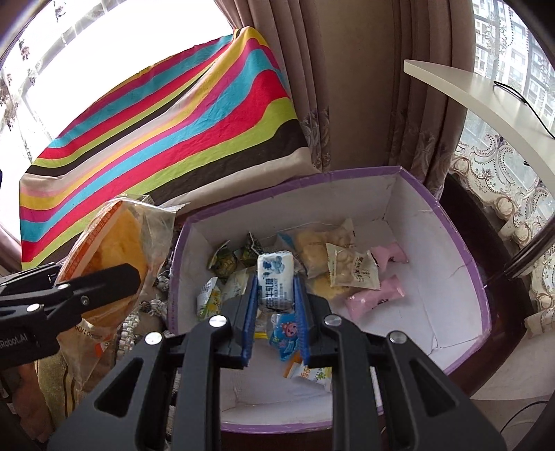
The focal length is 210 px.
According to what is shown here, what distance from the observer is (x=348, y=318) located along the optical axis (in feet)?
0.82

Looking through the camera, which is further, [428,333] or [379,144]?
[379,144]

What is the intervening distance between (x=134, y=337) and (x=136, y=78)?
0.79 m

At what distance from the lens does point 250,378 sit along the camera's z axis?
22.6 centimetres

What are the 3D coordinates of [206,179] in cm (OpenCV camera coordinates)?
(-8.8, -6.2, 25.3)

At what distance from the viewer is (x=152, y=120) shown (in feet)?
1.50

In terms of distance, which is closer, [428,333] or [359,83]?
[428,333]

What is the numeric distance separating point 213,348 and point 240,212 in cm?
21.6

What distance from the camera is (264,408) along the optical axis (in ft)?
0.65

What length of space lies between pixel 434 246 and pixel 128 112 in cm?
83.8

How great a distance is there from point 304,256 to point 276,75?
0.28 m

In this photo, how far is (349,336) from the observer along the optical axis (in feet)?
0.23

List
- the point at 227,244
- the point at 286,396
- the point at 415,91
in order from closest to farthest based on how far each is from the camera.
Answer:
the point at 286,396 < the point at 227,244 < the point at 415,91

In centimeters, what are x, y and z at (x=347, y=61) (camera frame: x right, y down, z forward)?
(21.5, -51.4, 48.1)

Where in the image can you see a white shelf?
(485, 100)

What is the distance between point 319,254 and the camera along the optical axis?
0.913ft

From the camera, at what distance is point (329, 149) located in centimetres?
74.3

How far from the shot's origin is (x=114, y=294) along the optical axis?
0.08 meters
